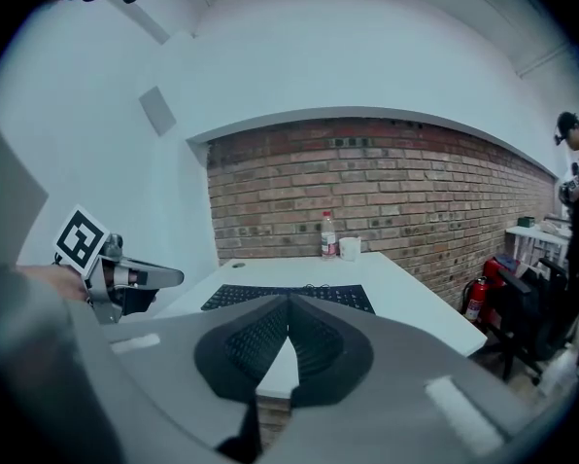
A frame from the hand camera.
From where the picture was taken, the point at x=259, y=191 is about 71.4 centimeters away.
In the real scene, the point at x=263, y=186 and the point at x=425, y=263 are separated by 100.4 centimeters, point to point.
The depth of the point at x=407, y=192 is 61.6 centimeters.
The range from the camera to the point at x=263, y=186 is 70.8 centimeters.
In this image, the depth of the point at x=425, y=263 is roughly 65.9 centimeters.
